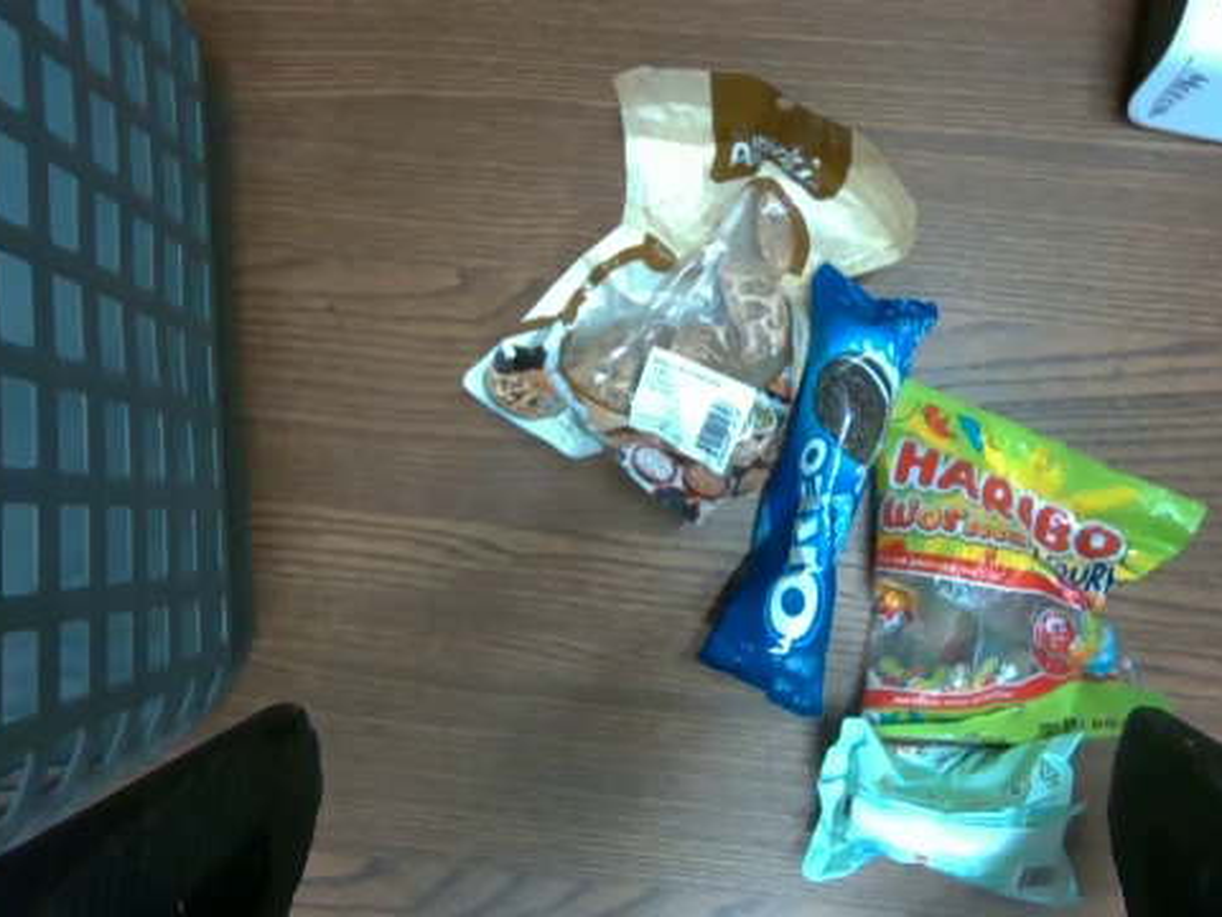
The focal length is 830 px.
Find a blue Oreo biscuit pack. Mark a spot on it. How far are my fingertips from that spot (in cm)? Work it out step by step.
Where the fingertips would meet: at (695, 754), depth ≈ 9.5 cm
Blue Oreo biscuit pack: at (770, 635), depth ≈ 35.7 cm
Forward = object depth − fingertip depth = 35.7 − 9.5 = 26.2 cm
Right of the fingertips ≈ 3.0 cm
Down from the fingertips ≈ 4.1 cm
Straight-line distance = √(forward² + right² + down²) = √(26.2² + 3.0² + 4.1²) = 26.7 cm
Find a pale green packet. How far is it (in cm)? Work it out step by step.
Location: (963, 811)
Edge pixels: (820, 801), (1066, 819)
Apparent span = √((1066 − 820)² + (819 − 801)²) = 247 px
Real span ≈ 10.4 cm
Depth = focal length × real span ÷ apparent span = 830 × 10.4 ÷ 247 = 34.9 cm
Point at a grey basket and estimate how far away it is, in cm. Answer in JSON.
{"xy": [70, 620], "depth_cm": 25.3}
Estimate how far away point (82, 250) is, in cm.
27.6
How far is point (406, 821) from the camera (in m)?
0.39
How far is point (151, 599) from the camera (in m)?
0.30
